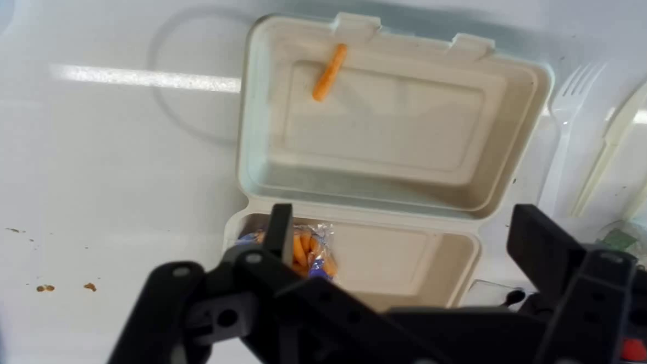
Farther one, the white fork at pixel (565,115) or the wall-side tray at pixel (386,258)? The wall-side tray
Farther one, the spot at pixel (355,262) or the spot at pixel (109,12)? The spot at pixel (355,262)
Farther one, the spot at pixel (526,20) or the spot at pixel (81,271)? The spot at pixel (81,271)
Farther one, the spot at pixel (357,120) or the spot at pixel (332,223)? The spot at pixel (332,223)
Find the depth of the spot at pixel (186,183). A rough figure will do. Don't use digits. Fourteen inches
